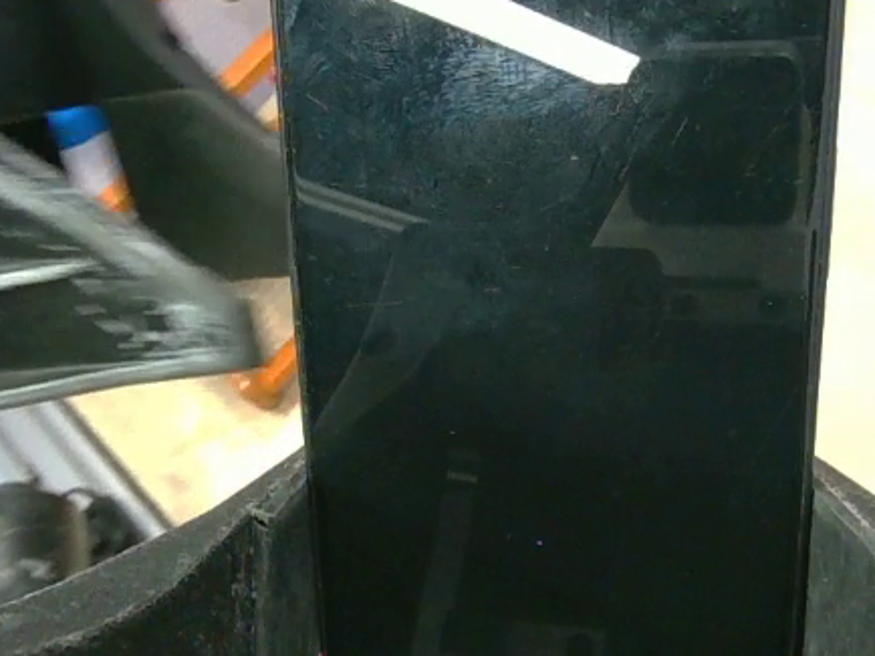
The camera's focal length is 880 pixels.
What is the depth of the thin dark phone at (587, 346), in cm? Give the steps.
Real span ≈ 6.9 cm
Opposite edges: (301, 346), (817, 346)
Apparent span = 817 - 301 = 516 px
Distance from the camera = focal length * real span / apparent span = 880 * 6.9 / 516 = 11.8 cm
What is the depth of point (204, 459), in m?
0.58
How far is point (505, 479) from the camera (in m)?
0.12
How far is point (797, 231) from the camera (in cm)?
10.9
